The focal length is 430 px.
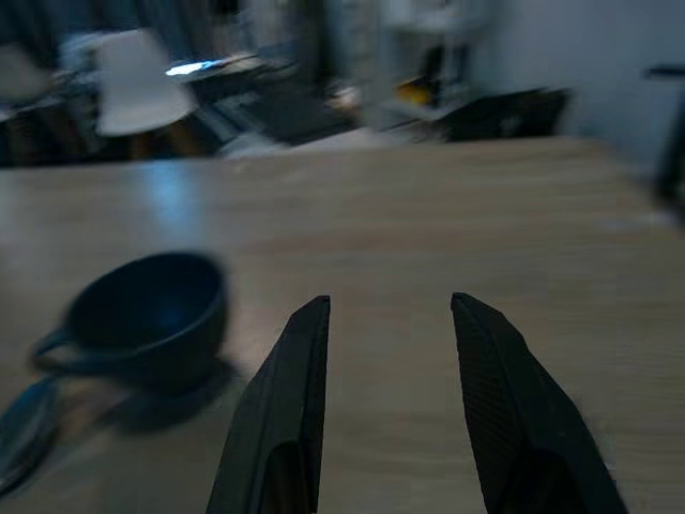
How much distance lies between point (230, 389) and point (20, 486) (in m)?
0.115

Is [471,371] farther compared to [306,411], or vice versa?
[471,371]

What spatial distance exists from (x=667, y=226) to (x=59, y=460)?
476 mm

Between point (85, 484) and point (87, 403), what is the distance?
0.187 ft

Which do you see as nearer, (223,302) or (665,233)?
(223,302)

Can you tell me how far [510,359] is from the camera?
0.078 meters

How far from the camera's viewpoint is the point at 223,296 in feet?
0.792

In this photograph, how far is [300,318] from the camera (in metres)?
0.091

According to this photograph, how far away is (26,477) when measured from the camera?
23.0 cm

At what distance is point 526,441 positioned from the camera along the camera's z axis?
0.066m

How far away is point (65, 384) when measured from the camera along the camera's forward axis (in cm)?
28.8

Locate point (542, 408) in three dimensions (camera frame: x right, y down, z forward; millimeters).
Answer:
(31, 24, 70)

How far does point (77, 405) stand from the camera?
0.896 ft

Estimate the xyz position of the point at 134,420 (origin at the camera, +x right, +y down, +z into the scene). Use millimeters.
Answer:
(-128, 98, 260)

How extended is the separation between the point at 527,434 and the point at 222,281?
217mm

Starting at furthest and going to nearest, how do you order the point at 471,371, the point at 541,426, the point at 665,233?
the point at 665,233 → the point at 471,371 → the point at 541,426

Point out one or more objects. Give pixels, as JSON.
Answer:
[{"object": "cup", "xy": [138, 318]}]

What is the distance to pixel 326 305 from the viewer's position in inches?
3.89
